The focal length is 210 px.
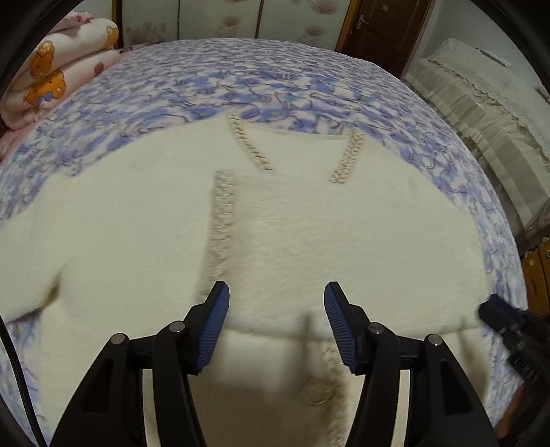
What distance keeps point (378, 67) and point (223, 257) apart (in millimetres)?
1318

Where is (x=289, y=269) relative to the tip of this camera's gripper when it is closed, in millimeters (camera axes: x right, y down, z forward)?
(13, -5, 44)

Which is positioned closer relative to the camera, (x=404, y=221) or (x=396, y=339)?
(x=396, y=339)

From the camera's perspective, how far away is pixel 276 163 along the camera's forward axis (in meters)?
0.240

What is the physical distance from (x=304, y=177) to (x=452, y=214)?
252 mm

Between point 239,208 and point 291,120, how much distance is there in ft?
0.626

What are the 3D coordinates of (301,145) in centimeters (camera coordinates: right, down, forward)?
(3.6, -11.6, 26.4)

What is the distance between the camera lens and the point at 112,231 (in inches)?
6.38

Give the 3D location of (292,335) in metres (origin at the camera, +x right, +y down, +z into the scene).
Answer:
(0.014, 0.077, 0.146)

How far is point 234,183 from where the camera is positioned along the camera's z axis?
0.213 m

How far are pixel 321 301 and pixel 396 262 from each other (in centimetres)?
9.9

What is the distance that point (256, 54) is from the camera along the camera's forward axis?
584 millimetres

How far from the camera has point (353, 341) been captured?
70mm

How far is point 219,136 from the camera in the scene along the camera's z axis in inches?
9.77

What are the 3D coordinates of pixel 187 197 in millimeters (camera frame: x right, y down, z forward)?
(-86, -36, 196)

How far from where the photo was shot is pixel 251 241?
0.184m

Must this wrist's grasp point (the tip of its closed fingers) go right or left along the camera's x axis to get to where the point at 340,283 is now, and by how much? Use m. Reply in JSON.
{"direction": "right", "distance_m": 0.059}

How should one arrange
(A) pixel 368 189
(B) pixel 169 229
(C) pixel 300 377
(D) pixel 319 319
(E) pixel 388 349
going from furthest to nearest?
(A) pixel 368 189, (B) pixel 169 229, (D) pixel 319 319, (C) pixel 300 377, (E) pixel 388 349

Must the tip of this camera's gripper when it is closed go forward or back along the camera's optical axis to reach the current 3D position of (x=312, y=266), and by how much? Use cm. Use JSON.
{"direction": "forward", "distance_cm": 4.9}

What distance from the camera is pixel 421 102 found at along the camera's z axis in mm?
579

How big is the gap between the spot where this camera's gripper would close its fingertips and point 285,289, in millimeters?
37

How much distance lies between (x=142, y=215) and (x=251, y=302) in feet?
0.434

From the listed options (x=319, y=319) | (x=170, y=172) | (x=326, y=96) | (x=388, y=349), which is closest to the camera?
(x=388, y=349)

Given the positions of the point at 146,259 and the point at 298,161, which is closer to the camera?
the point at 146,259

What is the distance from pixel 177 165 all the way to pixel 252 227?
11.8 centimetres

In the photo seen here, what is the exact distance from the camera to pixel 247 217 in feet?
0.640

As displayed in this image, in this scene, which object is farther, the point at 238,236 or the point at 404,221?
the point at 404,221
